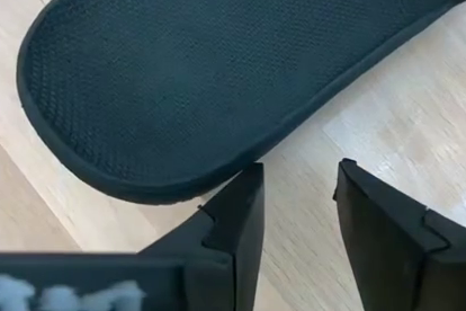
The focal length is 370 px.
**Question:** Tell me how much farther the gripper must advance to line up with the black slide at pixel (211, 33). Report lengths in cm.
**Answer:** 1.2 centimetres

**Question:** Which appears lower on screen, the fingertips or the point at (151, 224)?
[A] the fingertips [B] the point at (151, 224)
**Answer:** B

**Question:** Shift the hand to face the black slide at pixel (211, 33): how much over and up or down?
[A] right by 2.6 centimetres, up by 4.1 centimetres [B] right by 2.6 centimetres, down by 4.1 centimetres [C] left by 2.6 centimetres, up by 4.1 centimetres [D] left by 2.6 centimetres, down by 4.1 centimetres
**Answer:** C

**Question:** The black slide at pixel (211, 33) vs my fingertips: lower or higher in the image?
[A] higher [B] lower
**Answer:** A

